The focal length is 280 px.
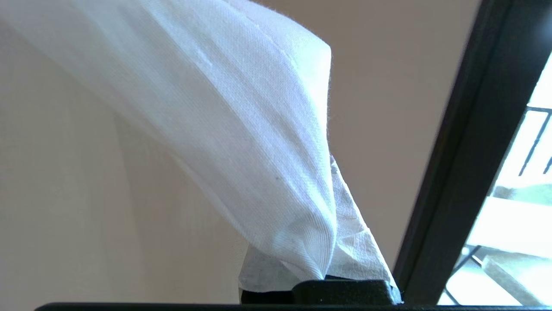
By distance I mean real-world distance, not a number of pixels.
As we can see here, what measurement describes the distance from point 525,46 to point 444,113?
8.8 cm

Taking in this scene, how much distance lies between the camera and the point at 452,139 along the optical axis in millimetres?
299

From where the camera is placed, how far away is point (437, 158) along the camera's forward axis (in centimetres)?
31.1

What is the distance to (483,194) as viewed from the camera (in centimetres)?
32.2

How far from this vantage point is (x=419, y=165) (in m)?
0.32

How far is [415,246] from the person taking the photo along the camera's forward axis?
1.186 ft

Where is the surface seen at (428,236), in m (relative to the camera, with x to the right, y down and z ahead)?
(0.190, 0.091, 0.353)

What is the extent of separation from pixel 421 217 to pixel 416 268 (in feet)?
0.27

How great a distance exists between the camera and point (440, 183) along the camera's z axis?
32.2 centimetres

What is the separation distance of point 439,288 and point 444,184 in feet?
0.55

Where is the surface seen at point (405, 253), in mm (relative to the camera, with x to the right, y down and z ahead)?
(167, 116, 368)

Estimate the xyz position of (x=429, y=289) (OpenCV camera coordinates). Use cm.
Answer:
(21.0, 17.3, 39.0)

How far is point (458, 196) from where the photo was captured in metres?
0.33

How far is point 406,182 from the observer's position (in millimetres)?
328

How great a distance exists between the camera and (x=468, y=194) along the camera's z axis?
12.69 inches
